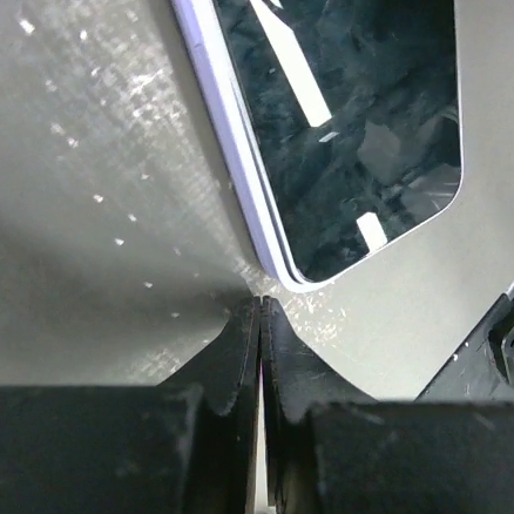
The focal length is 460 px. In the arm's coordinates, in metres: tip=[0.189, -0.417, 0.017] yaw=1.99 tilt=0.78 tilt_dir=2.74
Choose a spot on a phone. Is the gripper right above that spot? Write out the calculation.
Phone: pixel (325, 67)
Going straight down, the gripper lands at: (253, 305)
Offset right in the image ≈ 0.014 m
Offset up in the image ≈ 0.073 m
Image right, in the arm's axes = (cos(yaw), sin(yaw)) = (cos(1.99), sin(1.99)) = (-0.407, 0.913)
Image up, in the arm's axes = (-sin(yaw), cos(yaw)) = (-0.913, -0.407)
Move = offset right × image right + offset up × image up = 0.014 × (-0.407, 0.913) + 0.073 × (-0.913, -0.407) = (-0.072, -0.017) m
Goal = tip + move = (0.189, -0.417) + (-0.072, -0.017) = (0.117, -0.434) m
Length of the move = √((-0.072)² + (-0.017)²) = 0.074 m
Lined up (within 0.02 m)? 0.074 ≥ 0.02, so no
